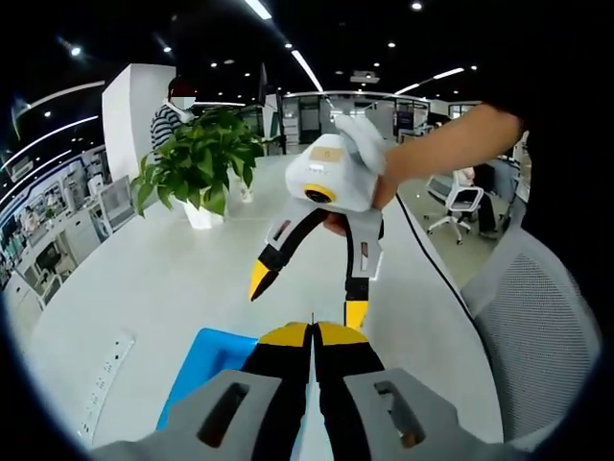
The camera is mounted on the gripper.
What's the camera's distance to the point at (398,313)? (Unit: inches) That's 11.0 inches.
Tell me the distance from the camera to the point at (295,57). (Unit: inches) Somewhere near 126.6 inches.
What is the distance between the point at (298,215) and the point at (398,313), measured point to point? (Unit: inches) I get 8.6 inches.
